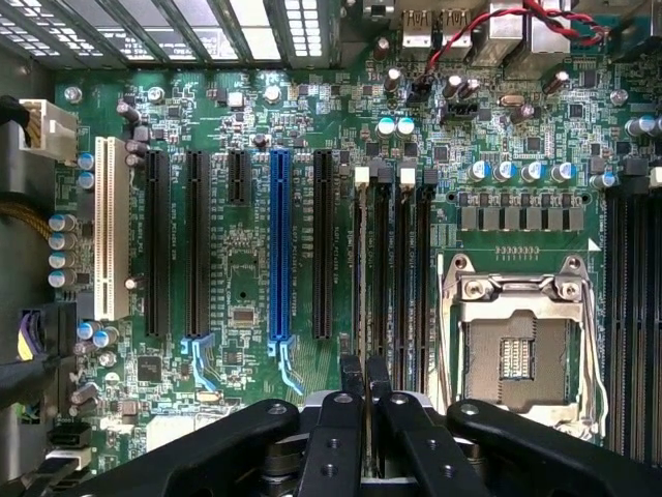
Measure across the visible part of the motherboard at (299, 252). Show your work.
Physical size ≈ 26.8 cm
Edges: (55, 267), (605, 235)
Apparent size = √((605 - 55)² + (267 - 235)²) = 551 px
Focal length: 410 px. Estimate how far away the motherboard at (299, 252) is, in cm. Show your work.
Depth = focal length × physical size / apparent size = 410 × 26.8 / 551 = 19.9 cm
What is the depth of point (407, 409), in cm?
10.8
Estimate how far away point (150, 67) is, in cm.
20.0
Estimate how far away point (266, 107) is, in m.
0.20
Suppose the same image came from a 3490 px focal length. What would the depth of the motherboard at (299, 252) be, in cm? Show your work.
Depth = focal length × physical size / apparent size = 3490 × 26.8 / 551 = 169.7 cm
